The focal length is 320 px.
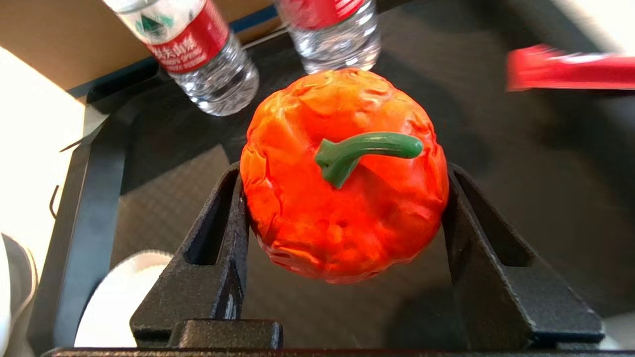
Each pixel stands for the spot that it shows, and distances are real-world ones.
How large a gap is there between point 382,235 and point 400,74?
212 mm

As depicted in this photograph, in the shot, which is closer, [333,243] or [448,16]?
[333,243]

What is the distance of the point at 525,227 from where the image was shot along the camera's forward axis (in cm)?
19.2

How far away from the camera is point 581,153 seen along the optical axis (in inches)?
7.79

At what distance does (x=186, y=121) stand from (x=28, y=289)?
8.39 inches

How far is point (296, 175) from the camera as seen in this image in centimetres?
9.0

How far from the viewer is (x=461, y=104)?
0.239 m

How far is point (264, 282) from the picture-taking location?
0.220 metres

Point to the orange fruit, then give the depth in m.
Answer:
(342,178), 0.084 m

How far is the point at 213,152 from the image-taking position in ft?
0.953

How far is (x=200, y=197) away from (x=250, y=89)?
0.361 feet

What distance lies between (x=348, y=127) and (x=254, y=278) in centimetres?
16.6

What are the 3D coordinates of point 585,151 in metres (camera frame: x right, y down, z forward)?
(0.168, -0.017, 0.197)

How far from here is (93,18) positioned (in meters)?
0.310

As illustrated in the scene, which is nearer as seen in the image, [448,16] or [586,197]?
[586,197]

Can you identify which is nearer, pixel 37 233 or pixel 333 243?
pixel 333 243

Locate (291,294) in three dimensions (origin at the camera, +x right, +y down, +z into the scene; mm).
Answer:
(-18, 77, 212)

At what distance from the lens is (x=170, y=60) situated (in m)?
0.246
